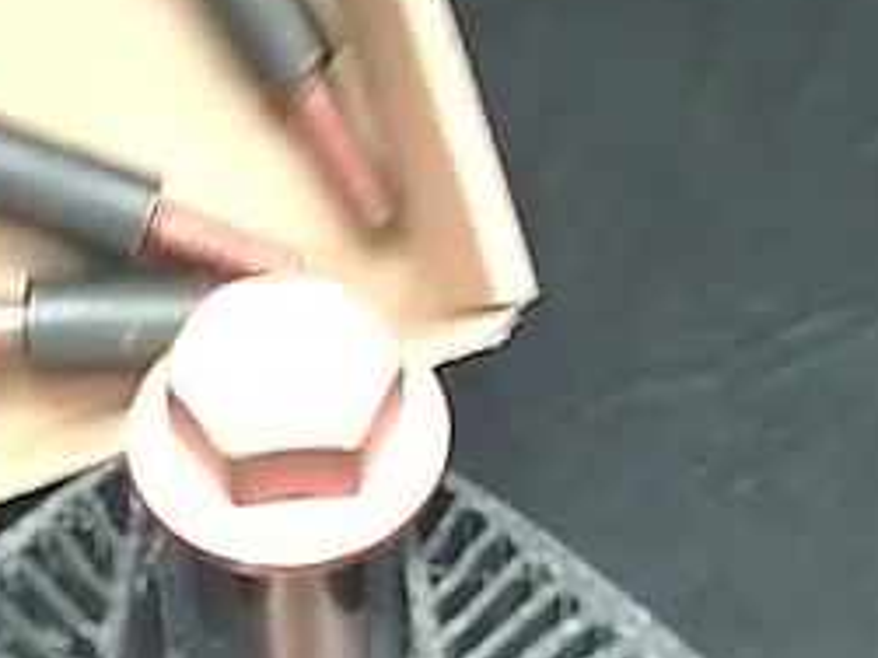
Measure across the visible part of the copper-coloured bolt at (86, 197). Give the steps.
True span ≈ 1.5 cm
Endpoints: (72, 241), (100, 158)
Span in pixels = √((100 - 72)² + (241 - 158)²) = 88 px
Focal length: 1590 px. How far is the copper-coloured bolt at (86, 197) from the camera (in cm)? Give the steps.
Distance from the camera = focal length × true span / span in pixels = 1590 × 1.5 / 88 = 27.1 cm
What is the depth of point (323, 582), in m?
0.117
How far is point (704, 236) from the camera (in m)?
0.316
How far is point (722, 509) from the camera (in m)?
0.311
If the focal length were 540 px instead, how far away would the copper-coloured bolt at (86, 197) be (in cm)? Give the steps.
Distance from the camera = focal length × true span / span in pixels = 540 × 1.5 / 88 = 9.2 cm
